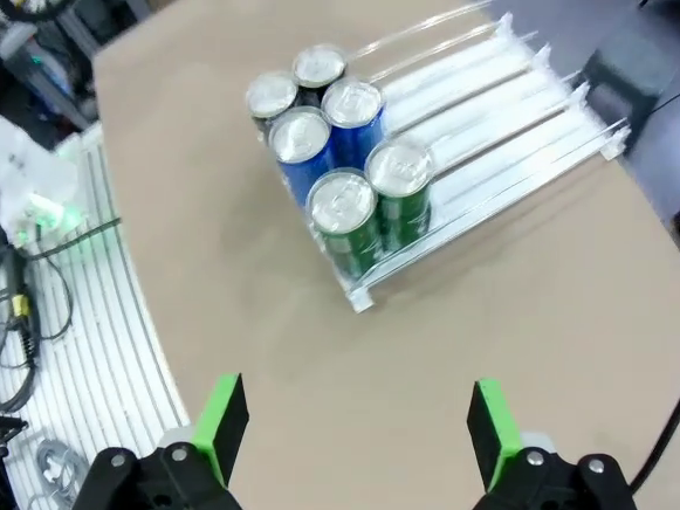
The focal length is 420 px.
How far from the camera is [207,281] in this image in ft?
1.551

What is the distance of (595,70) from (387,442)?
1.301 m

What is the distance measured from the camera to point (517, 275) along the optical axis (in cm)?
41.6

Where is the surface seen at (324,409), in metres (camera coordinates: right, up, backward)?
(-0.016, -0.156, -0.407)

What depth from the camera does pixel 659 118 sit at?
137.5 centimetres

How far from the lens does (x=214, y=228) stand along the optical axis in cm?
49.3

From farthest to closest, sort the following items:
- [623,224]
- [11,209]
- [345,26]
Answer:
[11,209] → [345,26] → [623,224]

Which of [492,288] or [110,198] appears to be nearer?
[492,288]

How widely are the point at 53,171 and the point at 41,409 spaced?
1.452 ft

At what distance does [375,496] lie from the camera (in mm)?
371

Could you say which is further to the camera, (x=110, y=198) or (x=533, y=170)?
(x=110, y=198)

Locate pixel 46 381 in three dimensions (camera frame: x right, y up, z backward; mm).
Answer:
(-537, -224, -612)

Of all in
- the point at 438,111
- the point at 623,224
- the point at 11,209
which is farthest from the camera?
the point at 11,209

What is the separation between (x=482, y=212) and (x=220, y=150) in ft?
1.104

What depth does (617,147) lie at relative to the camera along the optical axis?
1.419ft

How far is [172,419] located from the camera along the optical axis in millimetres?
562

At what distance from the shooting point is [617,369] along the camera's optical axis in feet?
1.202

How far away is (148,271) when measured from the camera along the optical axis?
49.1cm

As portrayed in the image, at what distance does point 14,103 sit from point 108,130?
76.05 inches

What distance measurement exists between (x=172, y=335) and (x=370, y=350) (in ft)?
0.753

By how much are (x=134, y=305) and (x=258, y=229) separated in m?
0.302

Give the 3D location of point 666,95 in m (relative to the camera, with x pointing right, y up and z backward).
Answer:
(1.461, 0.743, -1.394)

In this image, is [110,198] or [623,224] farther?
[110,198]
